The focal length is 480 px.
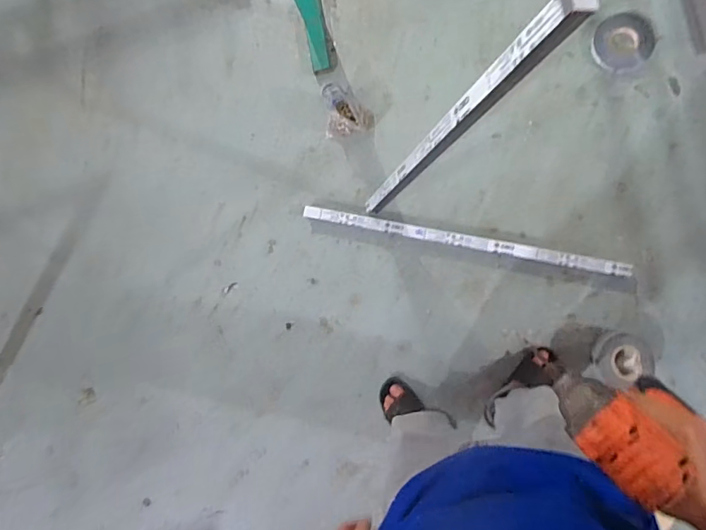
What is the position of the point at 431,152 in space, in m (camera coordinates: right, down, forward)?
(0.164, -0.232, 0.987)

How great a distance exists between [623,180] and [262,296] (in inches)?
43.74

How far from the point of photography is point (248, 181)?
5.081 feet

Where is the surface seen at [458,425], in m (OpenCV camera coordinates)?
(0.292, 0.441, 1.309)

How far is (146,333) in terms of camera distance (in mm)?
1528

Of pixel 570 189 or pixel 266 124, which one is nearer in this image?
pixel 570 189

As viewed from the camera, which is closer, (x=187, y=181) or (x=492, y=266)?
(x=492, y=266)

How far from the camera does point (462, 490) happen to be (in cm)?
53.5

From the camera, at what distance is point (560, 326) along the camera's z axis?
1342mm

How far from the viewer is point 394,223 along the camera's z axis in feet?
4.686

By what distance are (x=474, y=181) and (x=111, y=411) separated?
1.319m

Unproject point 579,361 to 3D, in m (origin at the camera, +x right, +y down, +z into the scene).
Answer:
(0.644, 0.273, 1.330)

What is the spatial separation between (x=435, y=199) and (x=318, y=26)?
25.11 inches

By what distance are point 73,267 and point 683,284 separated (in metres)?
1.822

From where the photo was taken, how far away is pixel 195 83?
1574mm

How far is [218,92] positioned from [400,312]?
0.911 m

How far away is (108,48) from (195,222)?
67.4cm

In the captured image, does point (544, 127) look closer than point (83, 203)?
Yes

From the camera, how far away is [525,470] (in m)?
0.539

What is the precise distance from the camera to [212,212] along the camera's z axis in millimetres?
1554

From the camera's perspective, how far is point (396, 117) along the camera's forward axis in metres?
1.441
